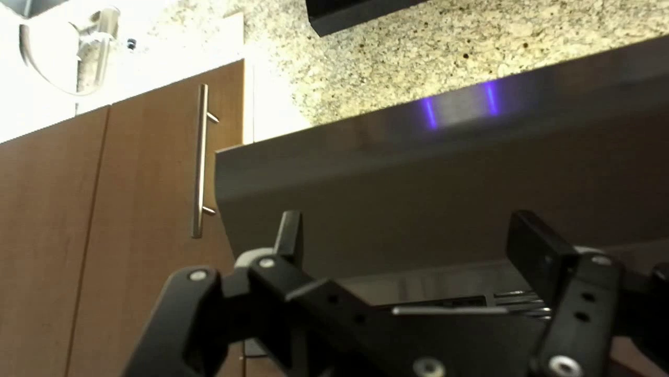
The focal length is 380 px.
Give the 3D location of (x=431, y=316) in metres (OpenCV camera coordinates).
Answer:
(0.024, 0.032, 0.096)

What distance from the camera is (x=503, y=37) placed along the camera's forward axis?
0.72 metres

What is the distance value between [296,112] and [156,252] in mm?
456

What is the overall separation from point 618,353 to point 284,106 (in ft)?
2.40

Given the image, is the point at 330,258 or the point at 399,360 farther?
the point at 330,258

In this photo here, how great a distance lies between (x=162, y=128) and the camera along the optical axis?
55.2 cm

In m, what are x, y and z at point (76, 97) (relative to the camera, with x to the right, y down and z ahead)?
(-0.719, -0.254, 1.057)

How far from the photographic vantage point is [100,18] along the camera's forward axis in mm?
1102

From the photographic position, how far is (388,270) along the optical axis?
36.1 cm

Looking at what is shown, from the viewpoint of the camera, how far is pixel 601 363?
0.07 m

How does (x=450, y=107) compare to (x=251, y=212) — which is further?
(x=251, y=212)

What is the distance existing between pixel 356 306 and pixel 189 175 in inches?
18.23

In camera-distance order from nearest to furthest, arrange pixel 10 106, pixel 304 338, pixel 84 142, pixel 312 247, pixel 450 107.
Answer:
pixel 304 338, pixel 450 107, pixel 312 247, pixel 84 142, pixel 10 106

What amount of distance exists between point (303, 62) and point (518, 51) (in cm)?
44.4

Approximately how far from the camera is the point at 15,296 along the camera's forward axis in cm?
57.9

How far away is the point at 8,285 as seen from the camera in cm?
59.1

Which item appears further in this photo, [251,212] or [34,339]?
[34,339]

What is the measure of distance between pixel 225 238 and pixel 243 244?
119 mm

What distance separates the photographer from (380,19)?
2.734 feet

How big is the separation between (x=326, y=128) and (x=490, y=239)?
0.528 ft

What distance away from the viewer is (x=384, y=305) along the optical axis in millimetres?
362

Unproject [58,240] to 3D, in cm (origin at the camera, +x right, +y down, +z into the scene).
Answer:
(-41.8, 7.7, 57.6)

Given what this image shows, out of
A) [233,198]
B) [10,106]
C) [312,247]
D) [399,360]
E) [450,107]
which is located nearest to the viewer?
[399,360]
